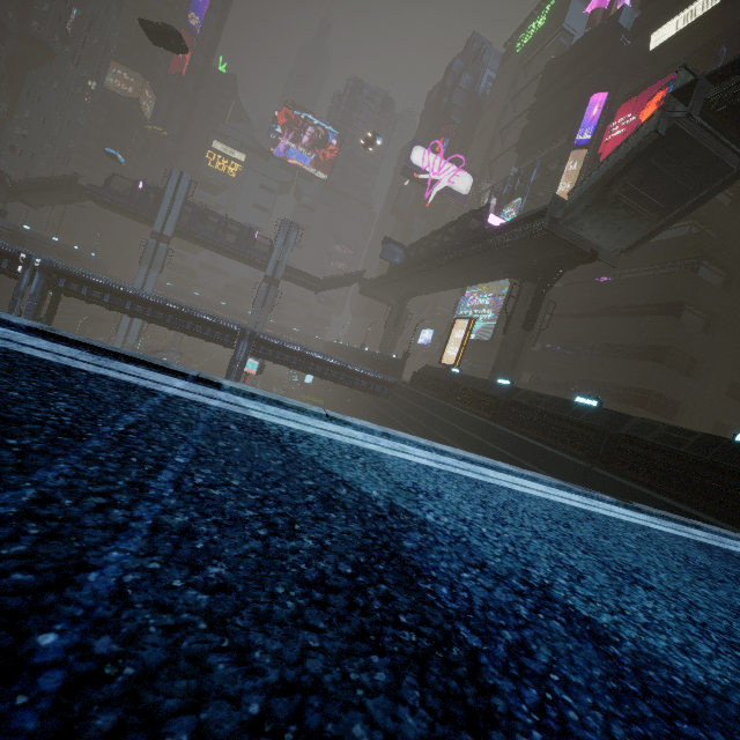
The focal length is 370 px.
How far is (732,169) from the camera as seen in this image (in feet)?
54.9

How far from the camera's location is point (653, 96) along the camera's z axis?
27469 mm

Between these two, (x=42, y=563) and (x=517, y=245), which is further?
(x=517, y=245)

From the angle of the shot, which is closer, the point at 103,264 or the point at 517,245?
the point at 517,245

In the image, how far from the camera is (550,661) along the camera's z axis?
109 centimetres

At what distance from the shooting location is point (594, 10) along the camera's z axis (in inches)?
1713

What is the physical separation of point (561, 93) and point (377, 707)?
58.6m

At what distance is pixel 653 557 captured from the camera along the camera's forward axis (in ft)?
8.86

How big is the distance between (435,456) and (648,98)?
38184 millimetres

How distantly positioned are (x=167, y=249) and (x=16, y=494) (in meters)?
54.1

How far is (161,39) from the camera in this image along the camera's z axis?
30.5m

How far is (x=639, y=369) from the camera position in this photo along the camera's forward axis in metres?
23.5

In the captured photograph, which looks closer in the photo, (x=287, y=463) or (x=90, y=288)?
(x=287, y=463)

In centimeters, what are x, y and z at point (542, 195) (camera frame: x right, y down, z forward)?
(1929, -1942, 4128)

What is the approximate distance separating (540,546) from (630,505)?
3.94 m

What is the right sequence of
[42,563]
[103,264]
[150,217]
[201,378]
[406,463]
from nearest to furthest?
[42,563], [406,463], [201,378], [150,217], [103,264]

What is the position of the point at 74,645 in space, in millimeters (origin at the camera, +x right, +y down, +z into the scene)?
(-528, 493, 662)

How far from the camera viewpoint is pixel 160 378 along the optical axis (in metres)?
2.83

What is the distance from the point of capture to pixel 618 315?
91.5 feet

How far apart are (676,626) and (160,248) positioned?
180 feet

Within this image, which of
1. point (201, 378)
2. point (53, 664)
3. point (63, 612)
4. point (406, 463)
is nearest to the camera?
point (53, 664)

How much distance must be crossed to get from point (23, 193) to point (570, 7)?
80823 mm

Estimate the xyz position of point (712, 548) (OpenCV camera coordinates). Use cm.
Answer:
(366, 191, 395)
